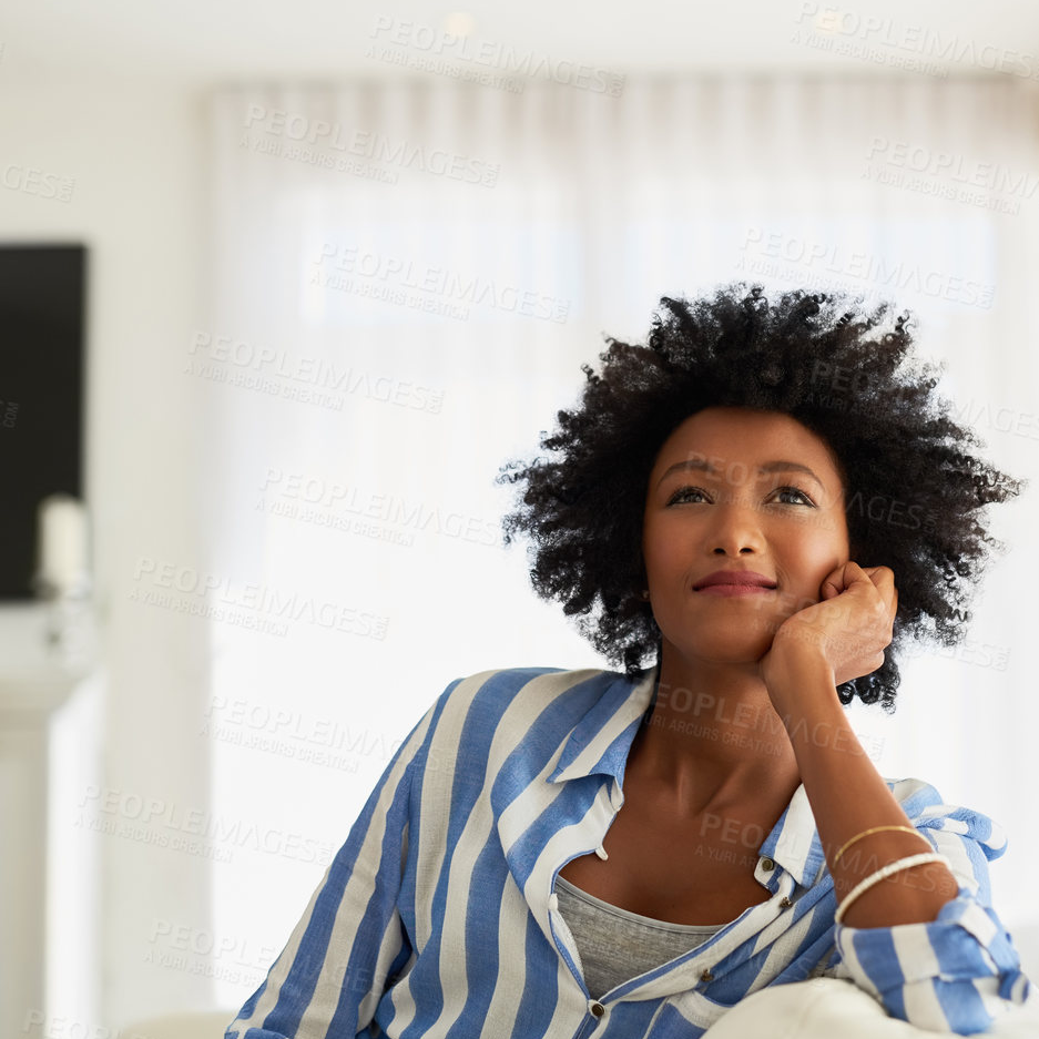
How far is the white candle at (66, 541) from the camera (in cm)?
383.0
